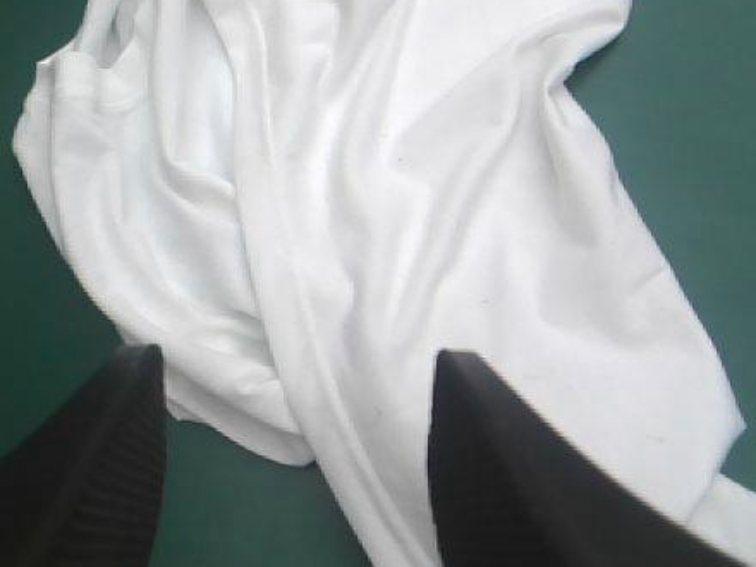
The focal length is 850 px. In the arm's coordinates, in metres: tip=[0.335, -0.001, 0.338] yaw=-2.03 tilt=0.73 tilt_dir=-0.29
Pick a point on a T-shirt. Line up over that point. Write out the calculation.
T-shirt: pixel (390, 73)
Where the gripper would land: (367, 467)
Gap right in the picture: about 0.013 m
Gap up in the picture: about 0.183 m
Picture right, in the arm's axes = (cos(yaw), sin(yaw)) = (cos(-2.03), sin(-2.03)) = (-0.443, -0.896)
Picture up, in the arm's axes = (-sin(yaw), cos(yaw)) = (0.896, -0.443)
Move = gap right * picture right + gap up * picture up = 0.013 * (-0.443, -0.896) + 0.183 * (0.896, -0.443) = (0.158, -0.093) m
Goal = tip + move = (0.335, -0.001) + (0.158, -0.093) = (0.493, -0.094) m
Distance to move = sqrt(0.158^2 + (-0.093)^2) = 0.183 m
Lined up before moving (within 0.02 m)? 0.183 >= 0.02, so no
